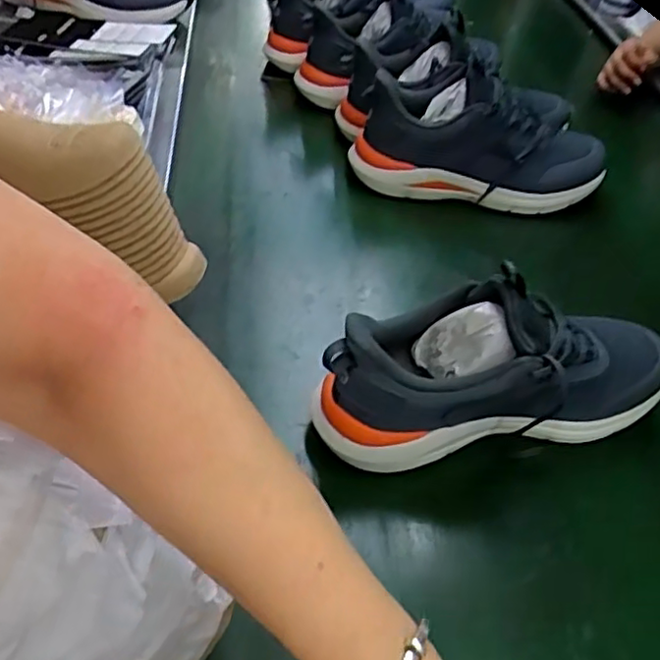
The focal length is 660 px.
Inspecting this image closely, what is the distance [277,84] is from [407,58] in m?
0.202

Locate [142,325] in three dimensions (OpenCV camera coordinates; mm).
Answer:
(-65, -2, 230)

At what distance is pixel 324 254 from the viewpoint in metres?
0.753

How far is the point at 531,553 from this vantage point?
0.520 m

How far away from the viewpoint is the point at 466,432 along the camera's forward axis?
0.547 metres

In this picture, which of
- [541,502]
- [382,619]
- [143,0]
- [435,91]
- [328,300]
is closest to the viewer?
[382,619]

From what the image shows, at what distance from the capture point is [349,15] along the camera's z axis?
103.2cm

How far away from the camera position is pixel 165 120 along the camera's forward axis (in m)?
0.888

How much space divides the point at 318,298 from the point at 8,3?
2.694 ft

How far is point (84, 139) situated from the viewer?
0.504m

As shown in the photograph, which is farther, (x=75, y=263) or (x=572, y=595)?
(x=572, y=595)

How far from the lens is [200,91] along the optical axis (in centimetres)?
100.8

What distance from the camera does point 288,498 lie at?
24.6cm

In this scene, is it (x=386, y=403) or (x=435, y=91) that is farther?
(x=435, y=91)

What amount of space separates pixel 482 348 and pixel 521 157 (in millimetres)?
407

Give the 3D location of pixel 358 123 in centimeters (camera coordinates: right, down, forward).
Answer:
(3.9, -28.1, 89.4)

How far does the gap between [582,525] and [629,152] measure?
835 millimetres

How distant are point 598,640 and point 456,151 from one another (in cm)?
55.8

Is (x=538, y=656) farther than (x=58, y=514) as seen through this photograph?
Yes

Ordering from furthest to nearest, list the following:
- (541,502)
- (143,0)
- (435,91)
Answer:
(143,0)
(435,91)
(541,502)

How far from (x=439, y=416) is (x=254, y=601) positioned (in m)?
0.285

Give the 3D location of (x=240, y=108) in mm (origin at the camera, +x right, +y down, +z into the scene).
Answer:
(-134, -330, 982)

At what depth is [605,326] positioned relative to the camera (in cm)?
57.8
